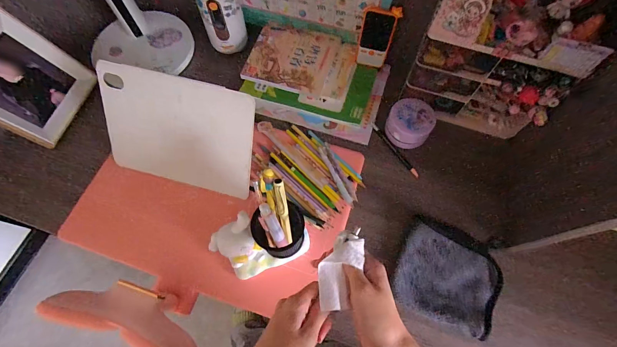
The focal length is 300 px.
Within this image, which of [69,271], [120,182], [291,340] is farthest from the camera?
[69,271]

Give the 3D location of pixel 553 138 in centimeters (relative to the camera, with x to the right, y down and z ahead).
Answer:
(41.6, -6.0, 50.5)

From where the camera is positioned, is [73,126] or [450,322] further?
[73,126]

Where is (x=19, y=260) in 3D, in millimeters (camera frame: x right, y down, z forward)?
(-1156, 346, 1186)

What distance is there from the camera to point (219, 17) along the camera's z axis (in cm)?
59.3

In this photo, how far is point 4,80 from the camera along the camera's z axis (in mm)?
540

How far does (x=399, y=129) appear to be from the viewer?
54.6cm

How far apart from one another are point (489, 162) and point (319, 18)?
0.437 m

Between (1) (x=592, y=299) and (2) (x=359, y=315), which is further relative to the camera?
(1) (x=592, y=299)

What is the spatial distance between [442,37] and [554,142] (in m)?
0.271

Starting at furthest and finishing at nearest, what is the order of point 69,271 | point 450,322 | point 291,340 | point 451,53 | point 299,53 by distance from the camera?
point 69,271
point 299,53
point 451,53
point 450,322
point 291,340

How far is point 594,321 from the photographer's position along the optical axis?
0.474 meters

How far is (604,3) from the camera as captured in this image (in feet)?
1.271

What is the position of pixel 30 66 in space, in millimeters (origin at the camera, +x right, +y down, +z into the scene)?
(-534, -205, 569)

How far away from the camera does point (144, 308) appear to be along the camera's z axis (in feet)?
1.190

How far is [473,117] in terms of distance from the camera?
59.2 centimetres

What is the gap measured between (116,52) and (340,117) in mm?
530

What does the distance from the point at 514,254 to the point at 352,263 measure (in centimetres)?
34.0

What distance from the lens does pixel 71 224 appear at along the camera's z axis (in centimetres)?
53.1

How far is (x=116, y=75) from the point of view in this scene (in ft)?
1.566

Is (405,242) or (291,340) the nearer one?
(291,340)

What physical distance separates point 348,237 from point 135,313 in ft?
0.895

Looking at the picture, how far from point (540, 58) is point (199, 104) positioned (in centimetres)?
51.2
